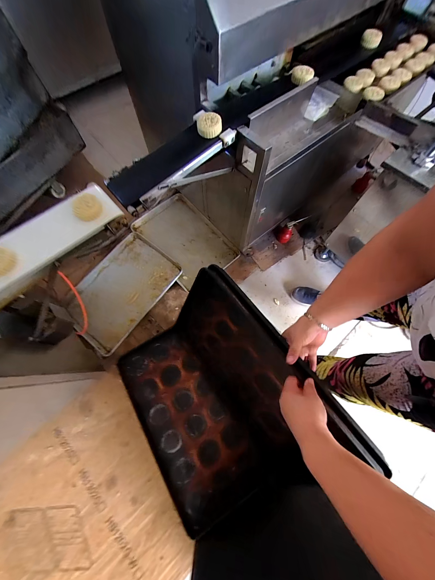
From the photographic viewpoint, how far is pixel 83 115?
154.1 centimetres

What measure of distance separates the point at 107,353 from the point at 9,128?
4.097 feet

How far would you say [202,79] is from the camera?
25.24 inches

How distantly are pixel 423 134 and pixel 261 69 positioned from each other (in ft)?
2.023

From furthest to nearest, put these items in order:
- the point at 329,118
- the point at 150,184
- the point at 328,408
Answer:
the point at 329,118, the point at 150,184, the point at 328,408

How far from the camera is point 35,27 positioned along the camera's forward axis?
102.5cm

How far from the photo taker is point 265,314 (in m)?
1.157

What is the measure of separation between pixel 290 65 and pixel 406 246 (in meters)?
0.985

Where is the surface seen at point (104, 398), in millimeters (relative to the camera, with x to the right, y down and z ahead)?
(-543, 526, 1000)

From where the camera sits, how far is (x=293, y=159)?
745mm

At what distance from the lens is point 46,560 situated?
806mm

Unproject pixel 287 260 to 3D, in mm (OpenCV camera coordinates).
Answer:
(434, -181, 1284)

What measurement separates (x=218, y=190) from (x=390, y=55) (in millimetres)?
864

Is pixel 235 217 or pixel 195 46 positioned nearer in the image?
pixel 195 46

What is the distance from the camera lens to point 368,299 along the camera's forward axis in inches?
15.76

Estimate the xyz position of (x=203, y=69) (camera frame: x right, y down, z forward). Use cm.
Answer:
(-3.9, -63.3, 59.6)

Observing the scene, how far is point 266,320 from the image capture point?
0.509 metres

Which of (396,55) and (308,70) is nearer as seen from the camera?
(308,70)

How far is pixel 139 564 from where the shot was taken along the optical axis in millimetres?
808

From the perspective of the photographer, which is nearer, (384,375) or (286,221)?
(384,375)

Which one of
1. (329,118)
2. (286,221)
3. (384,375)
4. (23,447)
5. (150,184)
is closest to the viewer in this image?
(384,375)

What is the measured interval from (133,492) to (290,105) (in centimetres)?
160.5

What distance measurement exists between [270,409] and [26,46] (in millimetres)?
2083
